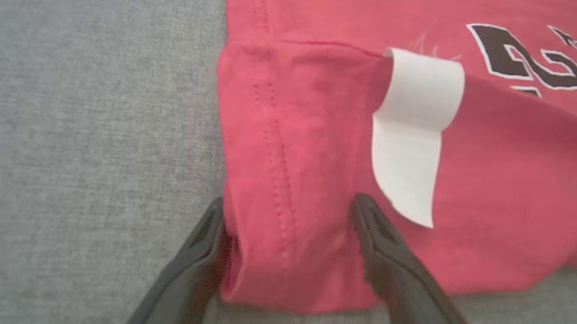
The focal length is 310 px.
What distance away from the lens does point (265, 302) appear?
85mm

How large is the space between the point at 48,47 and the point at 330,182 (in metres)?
0.114

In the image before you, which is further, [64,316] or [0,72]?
[0,72]

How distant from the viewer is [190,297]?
6.8 cm

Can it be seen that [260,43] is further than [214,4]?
No

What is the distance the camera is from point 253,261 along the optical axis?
80mm

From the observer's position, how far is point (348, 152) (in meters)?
0.108

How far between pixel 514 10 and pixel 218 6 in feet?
0.669

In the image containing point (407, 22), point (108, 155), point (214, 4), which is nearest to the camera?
point (108, 155)

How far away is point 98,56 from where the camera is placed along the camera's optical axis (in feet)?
0.379

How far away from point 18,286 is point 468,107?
0.153 m

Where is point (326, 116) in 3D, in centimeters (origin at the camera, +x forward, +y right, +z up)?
(10.5, 1.3, 1.5)

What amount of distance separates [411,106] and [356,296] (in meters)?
0.065

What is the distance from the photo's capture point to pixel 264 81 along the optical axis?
0.106 meters

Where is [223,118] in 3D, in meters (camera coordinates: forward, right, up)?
(0.099, -0.021, 0.014)

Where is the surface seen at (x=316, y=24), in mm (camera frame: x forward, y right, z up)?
(138, 12, 61)

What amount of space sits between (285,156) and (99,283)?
6.3 centimetres

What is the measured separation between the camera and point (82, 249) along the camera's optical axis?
84mm

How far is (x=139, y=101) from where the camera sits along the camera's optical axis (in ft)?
0.360

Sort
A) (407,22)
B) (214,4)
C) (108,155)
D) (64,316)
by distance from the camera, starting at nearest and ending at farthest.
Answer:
(64,316) < (108,155) < (214,4) < (407,22)

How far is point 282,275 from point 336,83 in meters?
0.068

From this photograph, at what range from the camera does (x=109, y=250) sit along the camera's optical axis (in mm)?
86
